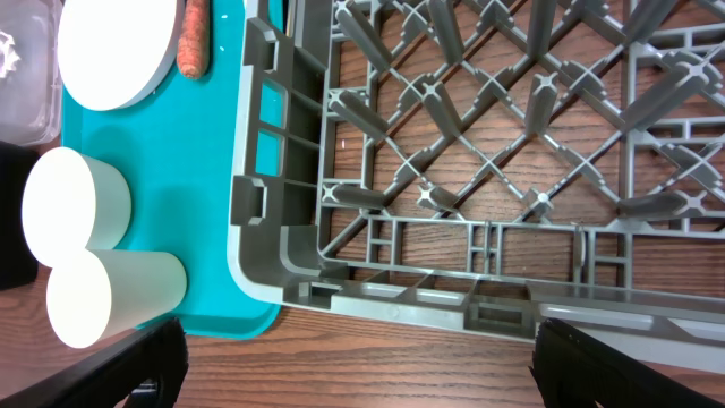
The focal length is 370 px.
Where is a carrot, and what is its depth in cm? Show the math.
Pixel: (195, 40)
Endpoints: (180, 39), (210, 40)
Apparent size = √((210 − 180)² + (40 − 39)²) = 30 px
True size ≈ 2.7 cm
Distance = focal length × true size ÷ apparent size = 370 × 2.7 ÷ 30 = 33.3 cm
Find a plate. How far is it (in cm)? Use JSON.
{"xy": [119, 51], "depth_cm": 40.4}
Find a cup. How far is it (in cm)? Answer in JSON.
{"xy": [108, 297], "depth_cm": 27.3}
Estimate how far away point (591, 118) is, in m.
0.232
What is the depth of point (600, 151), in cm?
22.1
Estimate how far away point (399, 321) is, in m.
0.172
